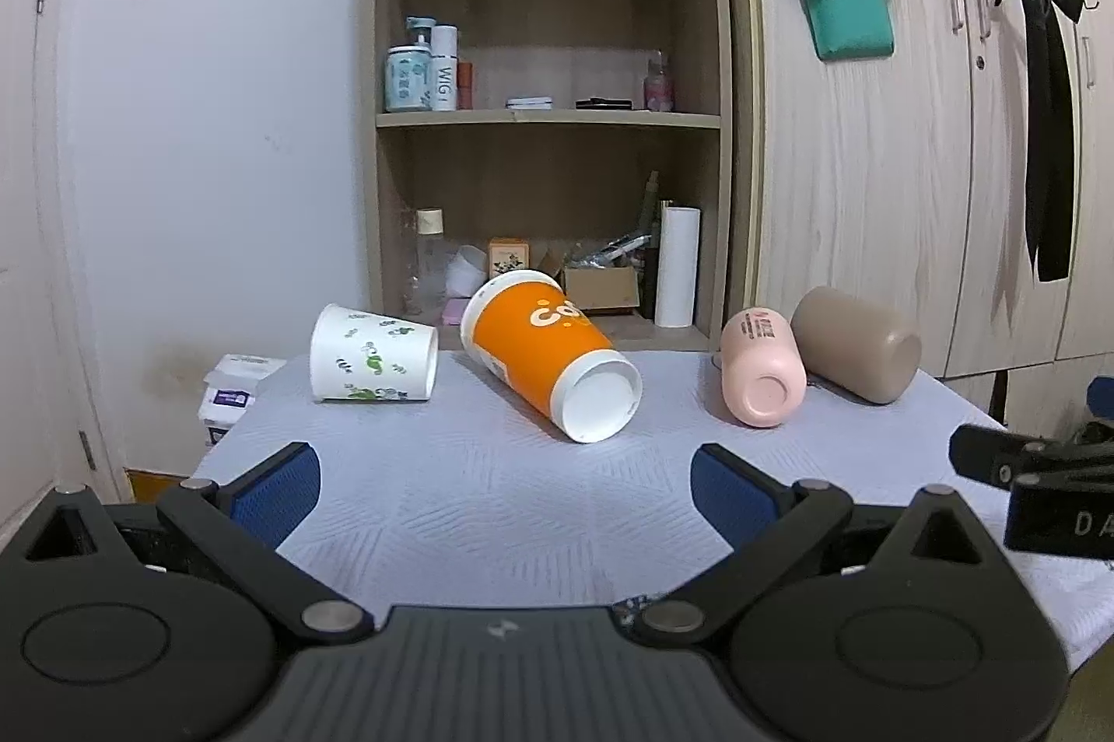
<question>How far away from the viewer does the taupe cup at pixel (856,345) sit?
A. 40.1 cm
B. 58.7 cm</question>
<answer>A</answer>
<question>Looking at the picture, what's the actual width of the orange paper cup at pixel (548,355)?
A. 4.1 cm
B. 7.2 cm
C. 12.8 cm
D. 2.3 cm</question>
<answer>B</answer>
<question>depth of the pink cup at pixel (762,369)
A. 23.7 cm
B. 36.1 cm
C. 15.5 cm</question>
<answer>B</answer>
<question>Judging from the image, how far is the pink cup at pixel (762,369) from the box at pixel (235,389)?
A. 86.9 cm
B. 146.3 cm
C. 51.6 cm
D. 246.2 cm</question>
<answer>A</answer>
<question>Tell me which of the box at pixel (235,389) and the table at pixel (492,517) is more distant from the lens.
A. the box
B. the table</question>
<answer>A</answer>
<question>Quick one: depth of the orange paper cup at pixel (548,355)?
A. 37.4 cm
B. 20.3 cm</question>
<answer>A</answer>
